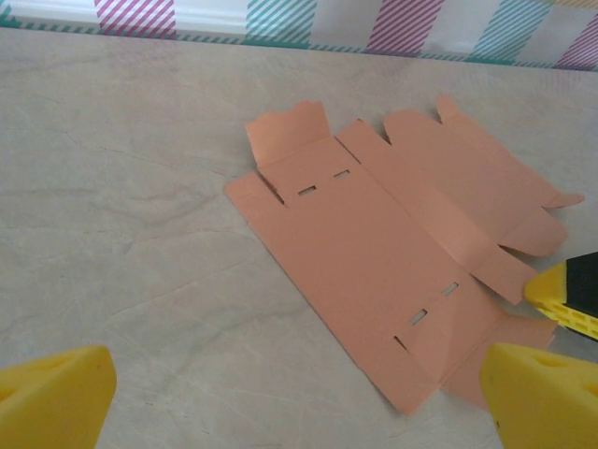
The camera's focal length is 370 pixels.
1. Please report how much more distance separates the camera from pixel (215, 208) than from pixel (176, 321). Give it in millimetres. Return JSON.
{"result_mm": 58}
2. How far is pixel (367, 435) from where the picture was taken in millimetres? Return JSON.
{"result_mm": 239}
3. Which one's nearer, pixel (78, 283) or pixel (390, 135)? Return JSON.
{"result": "pixel (78, 283)"}
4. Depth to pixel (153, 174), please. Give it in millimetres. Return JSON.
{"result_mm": 323}
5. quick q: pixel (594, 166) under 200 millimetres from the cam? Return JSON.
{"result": false}
